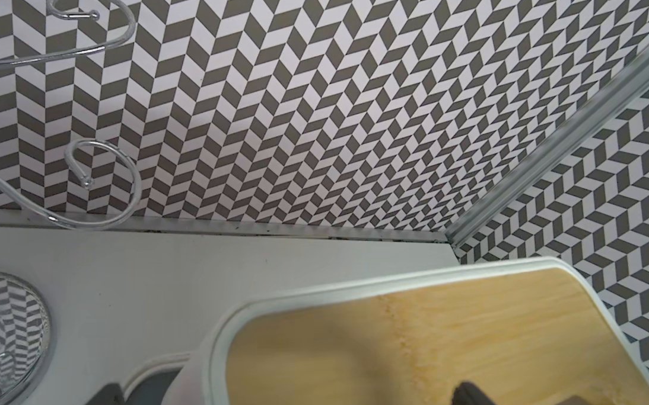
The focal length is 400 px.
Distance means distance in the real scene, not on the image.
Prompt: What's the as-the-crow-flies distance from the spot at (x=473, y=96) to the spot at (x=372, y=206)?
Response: Roughly 24.0 cm

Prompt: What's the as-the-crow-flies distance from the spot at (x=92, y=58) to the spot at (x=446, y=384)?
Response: Roughly 38.8 cm

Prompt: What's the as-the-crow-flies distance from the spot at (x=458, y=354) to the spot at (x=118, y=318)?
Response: Roughly 43.5 cm

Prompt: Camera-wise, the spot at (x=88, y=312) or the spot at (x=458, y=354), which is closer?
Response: The spot at (x=458, y=354)

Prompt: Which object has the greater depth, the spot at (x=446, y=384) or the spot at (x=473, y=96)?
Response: The spot at (x=473, y=96)

